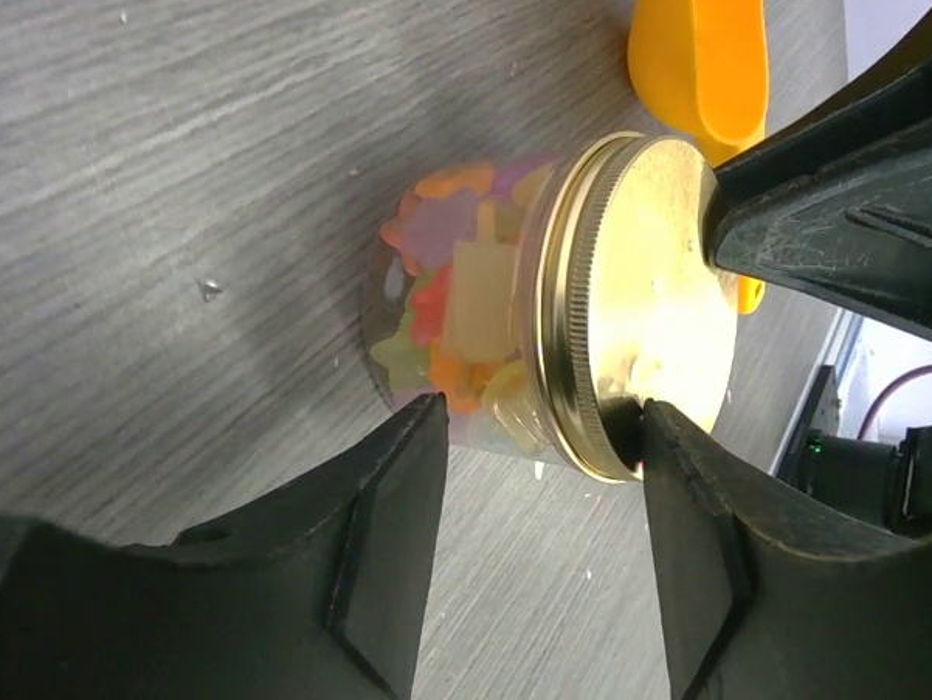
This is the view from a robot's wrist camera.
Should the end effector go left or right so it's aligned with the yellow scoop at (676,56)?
Right
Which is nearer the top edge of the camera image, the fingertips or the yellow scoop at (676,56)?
The yellow scoop at (676,56)
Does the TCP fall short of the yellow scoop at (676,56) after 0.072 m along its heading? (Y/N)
Y
